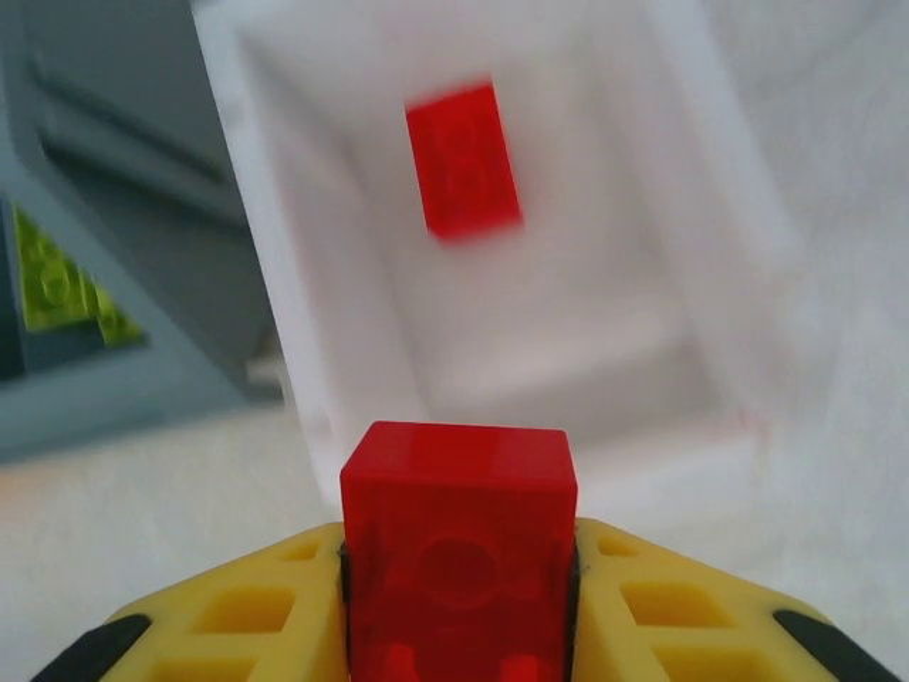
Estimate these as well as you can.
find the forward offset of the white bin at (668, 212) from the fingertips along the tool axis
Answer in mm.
~128 mm
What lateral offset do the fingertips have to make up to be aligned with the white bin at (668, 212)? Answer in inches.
right 3.0 in
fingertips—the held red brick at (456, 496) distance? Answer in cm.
~2.6 cm
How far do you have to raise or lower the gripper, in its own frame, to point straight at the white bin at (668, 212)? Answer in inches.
up 1.1 in
